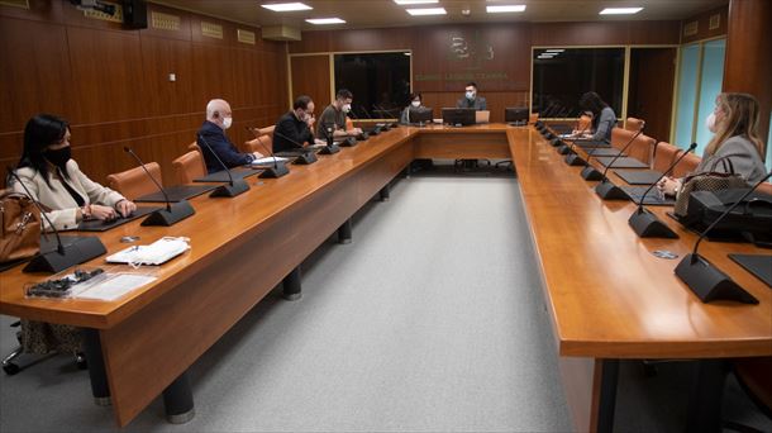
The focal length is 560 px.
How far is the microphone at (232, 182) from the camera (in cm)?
318.6
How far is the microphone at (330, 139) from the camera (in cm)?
522.7
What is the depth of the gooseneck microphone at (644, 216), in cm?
217.0
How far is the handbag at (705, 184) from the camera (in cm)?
223.8
